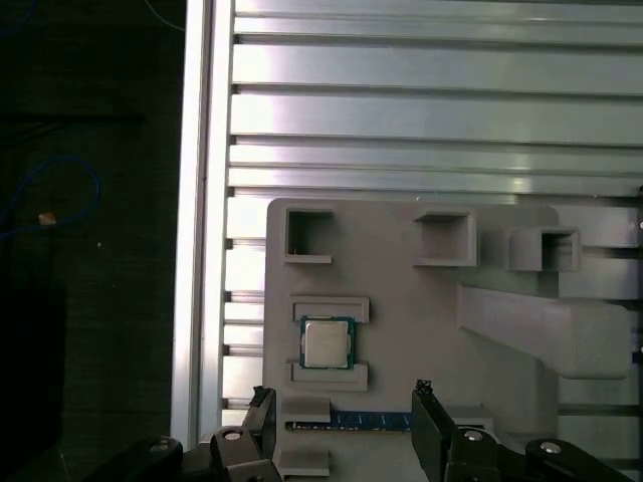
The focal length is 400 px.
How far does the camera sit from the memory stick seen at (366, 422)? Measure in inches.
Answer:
Around 10.8 inches
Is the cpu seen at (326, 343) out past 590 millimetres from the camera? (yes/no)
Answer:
No
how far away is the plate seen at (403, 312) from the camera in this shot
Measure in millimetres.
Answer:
Around 292 millimetres
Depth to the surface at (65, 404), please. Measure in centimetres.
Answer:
Around 113.3 centimetres
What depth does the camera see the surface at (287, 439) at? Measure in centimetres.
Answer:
Around 28.8 centimetres
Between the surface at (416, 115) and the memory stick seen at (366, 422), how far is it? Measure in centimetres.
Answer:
Around 22.8 centimetres
